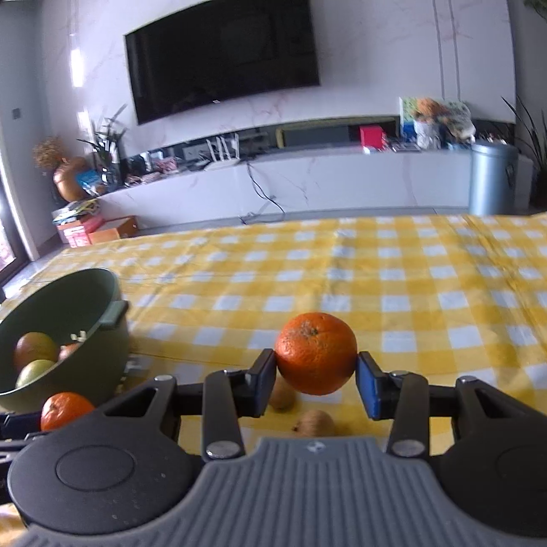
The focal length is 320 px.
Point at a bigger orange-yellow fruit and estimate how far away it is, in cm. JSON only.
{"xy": [315, 346], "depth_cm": 13.3}
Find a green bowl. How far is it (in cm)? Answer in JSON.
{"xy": [86, 301], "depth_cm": 30.7}
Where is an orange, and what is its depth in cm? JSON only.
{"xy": [63, 407], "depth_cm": 13.4}
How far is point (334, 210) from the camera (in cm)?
169.8
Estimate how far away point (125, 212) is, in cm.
183.7
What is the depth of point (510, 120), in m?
1.489
